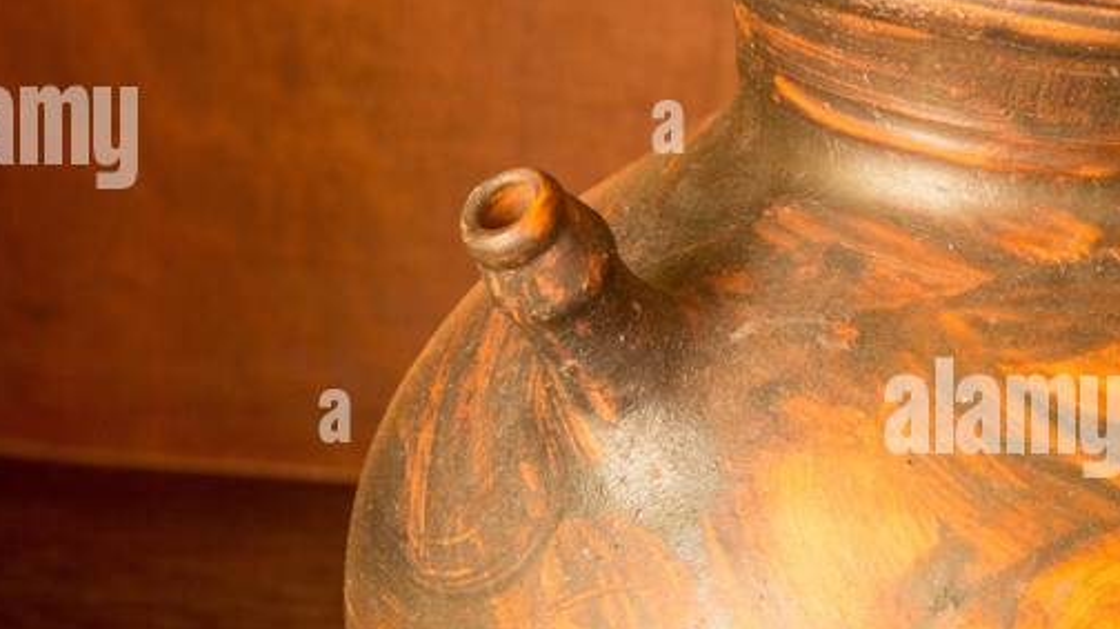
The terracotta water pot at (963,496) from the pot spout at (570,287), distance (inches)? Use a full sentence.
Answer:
The segment joining the terracotta water pot at (963,496) and the pot spout at (570,287) has a length of 2.9 in.
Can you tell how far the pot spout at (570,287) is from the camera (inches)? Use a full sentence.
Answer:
Seen from the camera, the pot spout at (570,287) lies at a depth of 31.9 in.
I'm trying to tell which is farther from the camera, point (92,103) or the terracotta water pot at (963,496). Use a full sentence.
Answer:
Out of point (92,103) and the terracotta water pot at (963,496), the one further from the camera is point (92,103).
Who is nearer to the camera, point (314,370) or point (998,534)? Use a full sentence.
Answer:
Out of point (314,370) and point (998,534), closest to the camera is point (998,534).
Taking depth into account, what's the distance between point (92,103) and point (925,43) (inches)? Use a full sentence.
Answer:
The distance of point (92,103) from point (925,43) is about 16.6 in.
